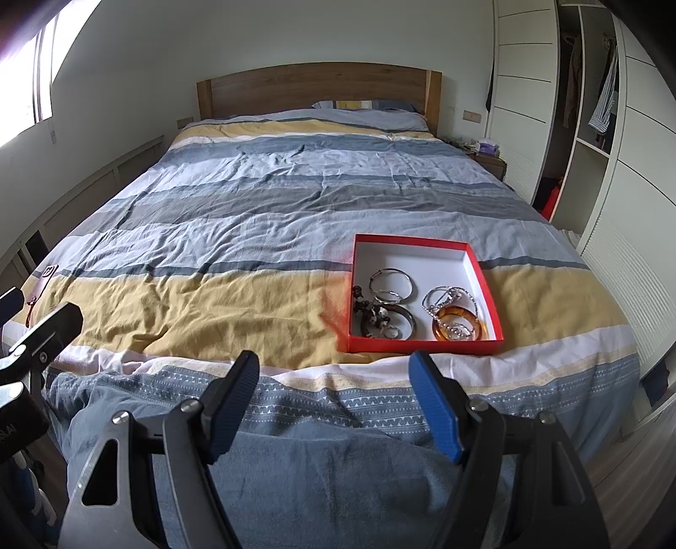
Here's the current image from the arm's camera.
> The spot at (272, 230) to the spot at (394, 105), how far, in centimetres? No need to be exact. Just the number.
161
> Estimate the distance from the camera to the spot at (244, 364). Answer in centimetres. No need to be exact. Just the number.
9
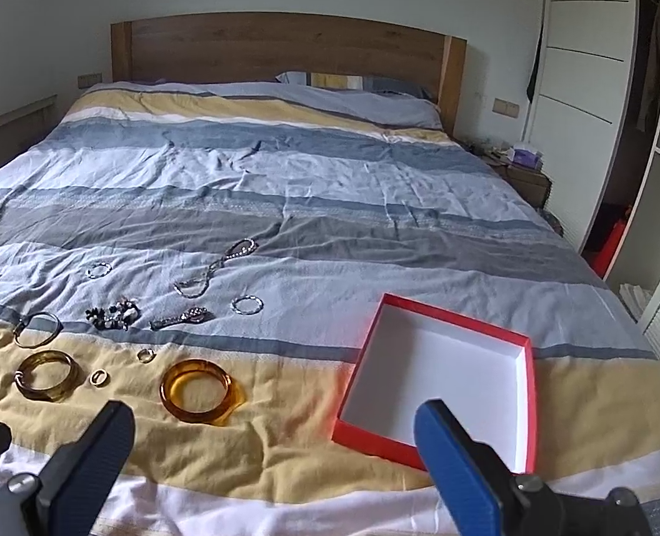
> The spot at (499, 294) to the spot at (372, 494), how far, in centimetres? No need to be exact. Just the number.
41
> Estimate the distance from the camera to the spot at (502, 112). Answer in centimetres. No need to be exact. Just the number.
194
